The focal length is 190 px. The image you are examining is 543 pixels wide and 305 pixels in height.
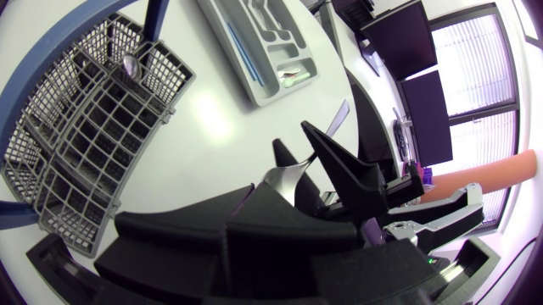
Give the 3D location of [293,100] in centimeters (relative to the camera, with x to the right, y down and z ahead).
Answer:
(7.5, -9.6, 47.7)

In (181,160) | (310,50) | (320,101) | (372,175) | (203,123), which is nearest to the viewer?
(372,175)

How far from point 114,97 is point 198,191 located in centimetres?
19.8

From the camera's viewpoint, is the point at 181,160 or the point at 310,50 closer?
the point at 181,160

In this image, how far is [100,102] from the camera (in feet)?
0.411

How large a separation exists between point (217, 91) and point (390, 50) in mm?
1203

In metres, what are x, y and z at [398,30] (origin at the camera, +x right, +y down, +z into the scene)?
(0.792, -0.637, 0.788)

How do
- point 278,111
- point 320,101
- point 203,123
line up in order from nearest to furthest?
point 203,123, point 278,111, point 320,101

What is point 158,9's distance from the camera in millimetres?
116

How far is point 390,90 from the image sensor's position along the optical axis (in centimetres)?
148.0

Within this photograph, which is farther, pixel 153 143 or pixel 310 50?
pixel 310 50

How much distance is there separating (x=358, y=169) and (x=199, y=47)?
0.345 metres

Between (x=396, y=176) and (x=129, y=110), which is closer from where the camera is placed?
(x=129, y=110)

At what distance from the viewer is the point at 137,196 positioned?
0.223m

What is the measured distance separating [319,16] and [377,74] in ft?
2.087

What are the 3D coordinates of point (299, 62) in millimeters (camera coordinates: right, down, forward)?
(103, -215, 507)

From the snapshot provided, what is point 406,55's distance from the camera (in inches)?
37.73

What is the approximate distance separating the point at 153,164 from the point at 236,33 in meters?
0.332

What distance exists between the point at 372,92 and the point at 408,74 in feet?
1.843

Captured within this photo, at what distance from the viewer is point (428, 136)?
1207mm

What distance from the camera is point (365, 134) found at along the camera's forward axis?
2.087m

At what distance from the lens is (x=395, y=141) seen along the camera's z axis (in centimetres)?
119.3

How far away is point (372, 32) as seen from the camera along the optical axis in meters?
0.858
